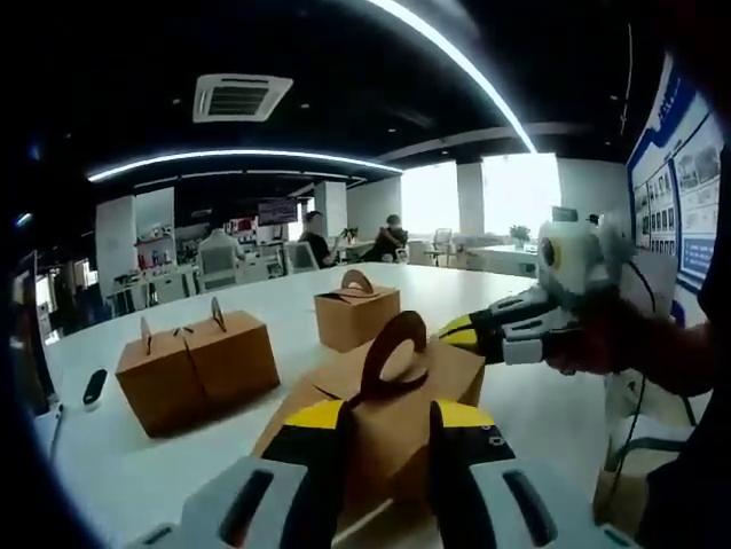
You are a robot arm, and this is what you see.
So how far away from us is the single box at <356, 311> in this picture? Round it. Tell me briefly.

About 1 foot from the camera.

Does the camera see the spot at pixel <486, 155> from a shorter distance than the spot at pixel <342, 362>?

No.

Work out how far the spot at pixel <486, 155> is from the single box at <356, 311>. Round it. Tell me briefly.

Close to 15 feet.

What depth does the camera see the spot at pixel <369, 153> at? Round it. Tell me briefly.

It's about 15 feet away.

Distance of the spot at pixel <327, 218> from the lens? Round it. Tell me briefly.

About 18 feet from the camera.

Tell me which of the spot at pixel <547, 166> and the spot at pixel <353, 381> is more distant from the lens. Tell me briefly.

Probably the spot at pixel <547, 166>.

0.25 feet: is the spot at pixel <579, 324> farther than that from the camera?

Yes.

